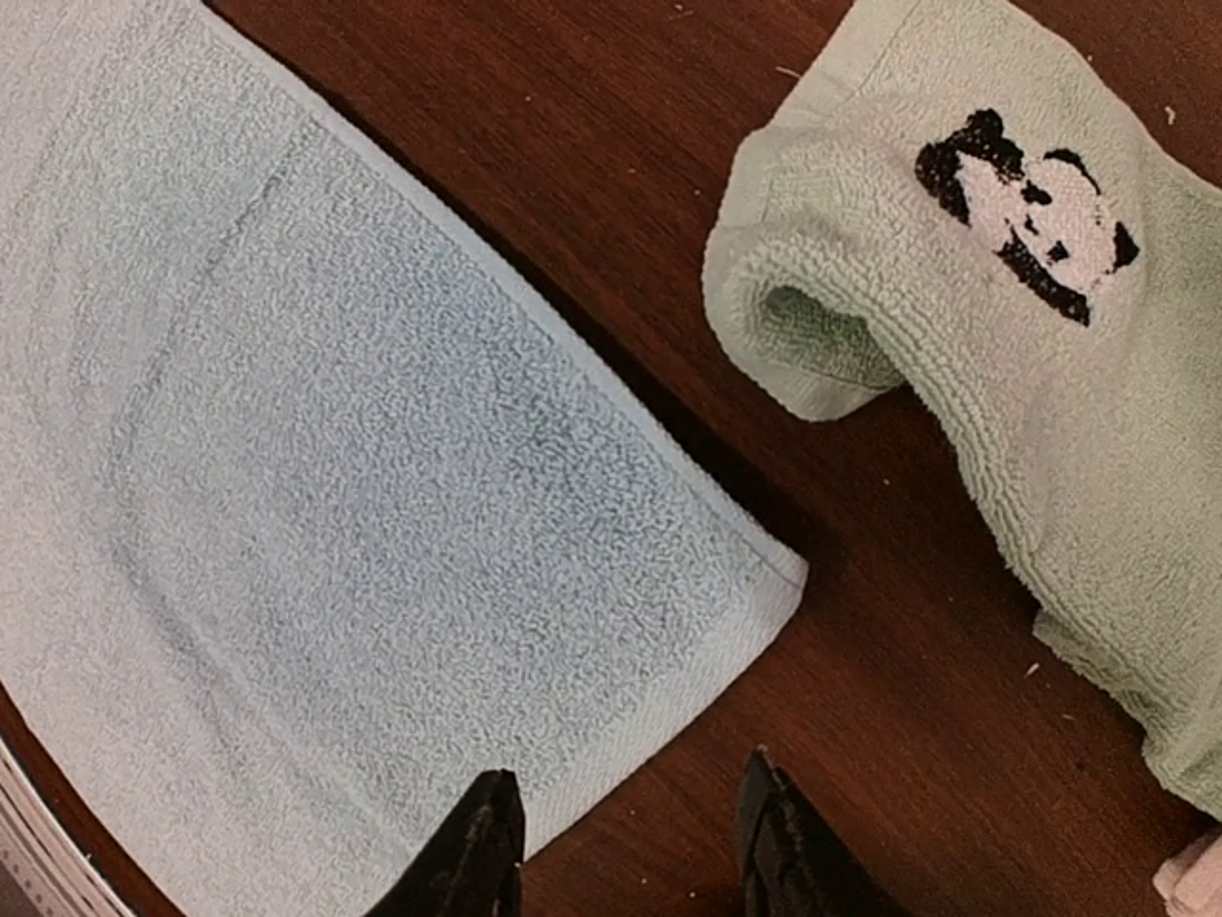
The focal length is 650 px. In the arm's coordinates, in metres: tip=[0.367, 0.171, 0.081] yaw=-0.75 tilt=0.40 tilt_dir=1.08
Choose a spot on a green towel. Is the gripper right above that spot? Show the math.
Green towel: pixel (957, 220)
Going straight down, the gripper lands at: (659, 663)
Offset right in the image ≈ 0.064 m
Offset up in the image ≈ 0.099 m
Image right, in the arm's axes = (cos(yaw), sin(yaw)) = (cos(-0.75), sin(-0.75)) = (0.732, -0.682)
Image up, in the arm's axes = (-sin(yaw), cos(yaw)) = (0.682, 0.732)
Move = offset right * image right + offset up * image up = 0.064 * (0.732, -0.682) + 0.099 * (0.682, 0.732) = (0.114, 0.029) m
Target = tip + move = (0.367, 0.171) + (0.114, 0.029) = (0.481, 0.200) m
Length of the move = sqrt(0.114^2 + 0.029^2) = 0.118 m
Lined up (within 0.02 m)? 0.118 >= 0.02, so no
